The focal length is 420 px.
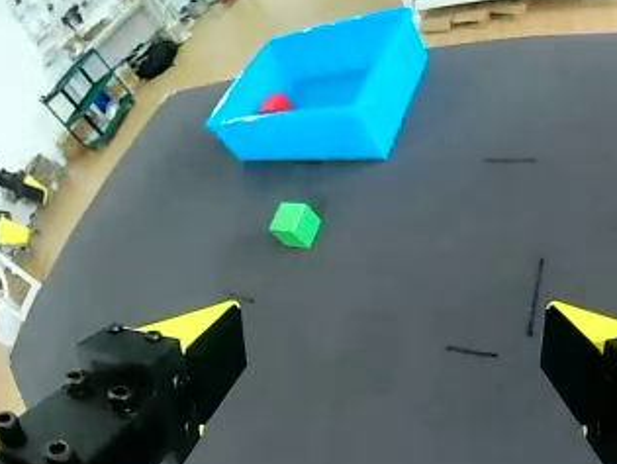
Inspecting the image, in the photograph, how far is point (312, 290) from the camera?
35.7 centimetres

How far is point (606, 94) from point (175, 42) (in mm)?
4406

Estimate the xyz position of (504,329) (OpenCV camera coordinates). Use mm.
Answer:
(124, 68, 246)

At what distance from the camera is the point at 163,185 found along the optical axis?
24.67 inches

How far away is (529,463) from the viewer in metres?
0.192

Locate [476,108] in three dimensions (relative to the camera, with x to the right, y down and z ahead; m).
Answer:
(0.160, -0.118, 0.362)

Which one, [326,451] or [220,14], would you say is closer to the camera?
[326,451]

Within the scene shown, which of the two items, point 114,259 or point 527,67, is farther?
point 114,259

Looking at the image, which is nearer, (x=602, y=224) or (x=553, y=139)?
(x=602, y=224)

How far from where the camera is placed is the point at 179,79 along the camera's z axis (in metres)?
3.278

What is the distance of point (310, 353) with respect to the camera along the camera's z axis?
0.322m

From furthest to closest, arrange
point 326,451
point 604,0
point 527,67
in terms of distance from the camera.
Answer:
1. point 604,0
2. point 527,67
3. point 326,451

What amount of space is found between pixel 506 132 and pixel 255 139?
269 millimetres

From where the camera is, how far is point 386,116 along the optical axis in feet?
1.232

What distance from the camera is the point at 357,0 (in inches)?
91.13

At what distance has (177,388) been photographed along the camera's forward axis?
78mm

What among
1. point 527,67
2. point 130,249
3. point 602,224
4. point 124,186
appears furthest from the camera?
point 124,186

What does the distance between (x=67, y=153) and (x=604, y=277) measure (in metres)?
5.013

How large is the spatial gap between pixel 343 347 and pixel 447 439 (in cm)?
10.7

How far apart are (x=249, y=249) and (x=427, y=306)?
20.7 centimetres

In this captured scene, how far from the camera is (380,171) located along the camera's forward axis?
0.388 m

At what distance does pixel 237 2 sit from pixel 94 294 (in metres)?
4.087

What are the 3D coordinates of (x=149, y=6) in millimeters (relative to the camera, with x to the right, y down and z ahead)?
(-1925, -2370, 3933)
